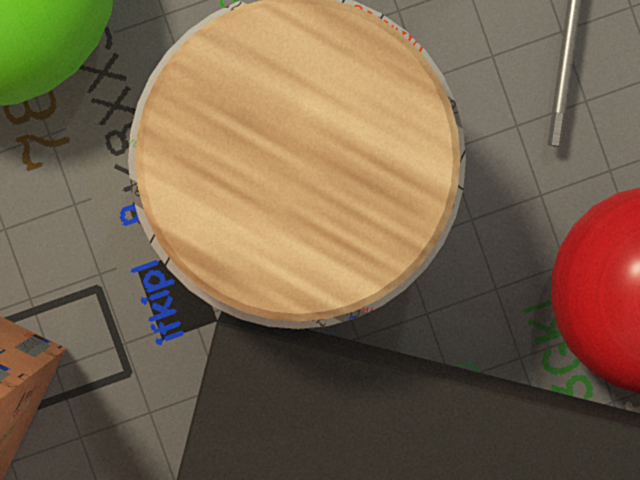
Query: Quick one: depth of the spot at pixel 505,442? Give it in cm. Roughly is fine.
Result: Around 44cm.
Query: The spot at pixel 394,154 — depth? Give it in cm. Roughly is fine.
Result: Around 38cm.
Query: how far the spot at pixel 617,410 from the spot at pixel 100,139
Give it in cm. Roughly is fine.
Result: Around 18cm.
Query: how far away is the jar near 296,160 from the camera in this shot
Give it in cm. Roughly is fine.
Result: Around 38cm.
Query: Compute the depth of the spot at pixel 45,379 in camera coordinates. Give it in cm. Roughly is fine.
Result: Around 47cm.
